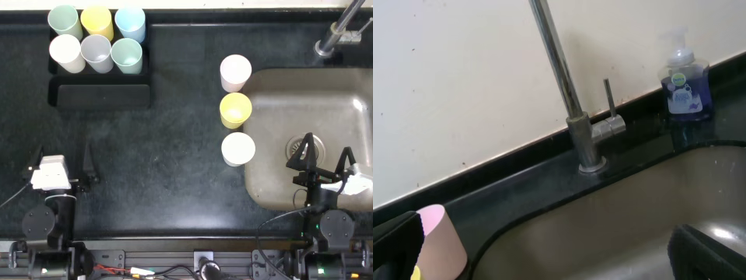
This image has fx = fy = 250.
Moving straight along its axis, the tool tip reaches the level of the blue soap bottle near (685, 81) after 30.4 centimeters.
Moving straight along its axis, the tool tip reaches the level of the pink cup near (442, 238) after 9.6 centimeters.
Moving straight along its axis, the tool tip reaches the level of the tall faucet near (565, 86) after 25.9 centimeters.
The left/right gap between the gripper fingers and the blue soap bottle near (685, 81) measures 18.3 centimeters to the right.
